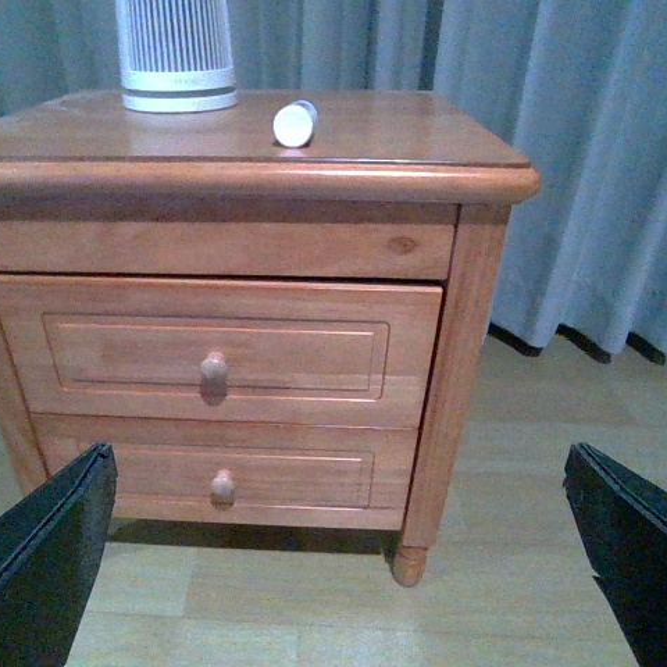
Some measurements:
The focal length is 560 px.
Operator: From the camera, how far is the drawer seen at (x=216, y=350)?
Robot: Depth: 478 mm.
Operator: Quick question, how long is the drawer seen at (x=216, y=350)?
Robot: Maybe 367 mm.
